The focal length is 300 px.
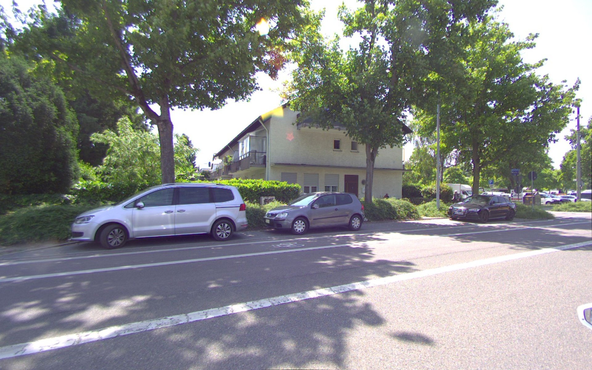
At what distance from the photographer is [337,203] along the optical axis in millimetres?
11612

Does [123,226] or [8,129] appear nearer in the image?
[123,226]

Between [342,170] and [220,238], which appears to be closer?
[220,238]

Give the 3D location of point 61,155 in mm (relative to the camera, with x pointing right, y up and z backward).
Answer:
(-10232, 1298, -13120)

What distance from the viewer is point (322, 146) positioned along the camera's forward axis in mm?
23877

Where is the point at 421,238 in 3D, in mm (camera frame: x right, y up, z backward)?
(3776, -1516, -9315)

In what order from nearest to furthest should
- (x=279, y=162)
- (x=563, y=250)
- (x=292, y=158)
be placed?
(x=563, y=250), (x=279, y=162), (x=292, y=158)

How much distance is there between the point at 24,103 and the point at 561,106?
28.8m

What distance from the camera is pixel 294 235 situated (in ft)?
33.3

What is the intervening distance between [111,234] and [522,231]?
44.7ft

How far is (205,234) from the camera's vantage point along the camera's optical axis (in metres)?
10.0

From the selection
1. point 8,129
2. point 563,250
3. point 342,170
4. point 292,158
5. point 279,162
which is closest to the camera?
point 563,250

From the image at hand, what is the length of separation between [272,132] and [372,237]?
14.5 m

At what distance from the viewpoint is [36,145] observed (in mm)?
11905

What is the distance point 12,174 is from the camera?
1173cm

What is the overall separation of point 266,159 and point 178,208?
1424 centimetres

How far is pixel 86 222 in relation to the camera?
7.65 metres

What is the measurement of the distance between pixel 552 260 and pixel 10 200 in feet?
57.0

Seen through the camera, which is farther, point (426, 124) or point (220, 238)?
point (426, 124)

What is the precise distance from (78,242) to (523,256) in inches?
439

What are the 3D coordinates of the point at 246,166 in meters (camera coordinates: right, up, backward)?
(-4.32, 1.63, -25.27)

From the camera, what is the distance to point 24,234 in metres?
8.48

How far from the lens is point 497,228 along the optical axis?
39.8ft
